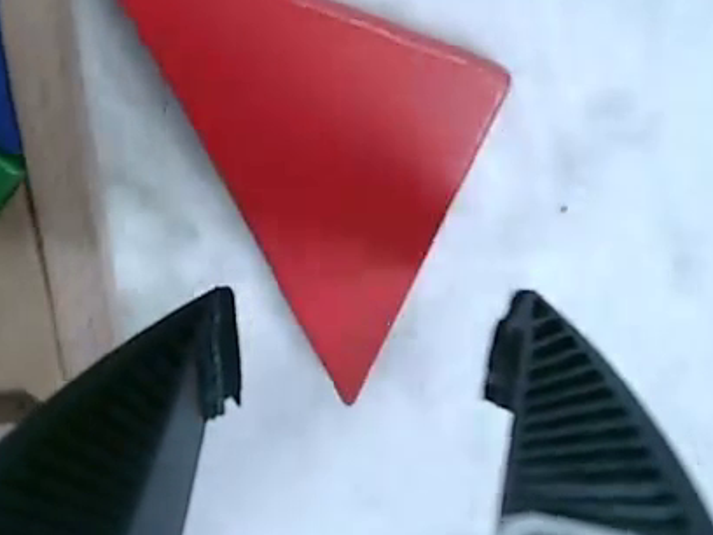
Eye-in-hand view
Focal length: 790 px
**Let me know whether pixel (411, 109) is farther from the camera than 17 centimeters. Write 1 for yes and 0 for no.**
0

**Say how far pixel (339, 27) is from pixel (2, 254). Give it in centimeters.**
7.1 centimeters

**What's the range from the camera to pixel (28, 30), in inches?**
4.6 inches

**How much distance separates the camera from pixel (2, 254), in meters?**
0.136 meters

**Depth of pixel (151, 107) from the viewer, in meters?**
0.132 meters

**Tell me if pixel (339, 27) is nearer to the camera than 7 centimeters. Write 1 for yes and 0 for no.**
0

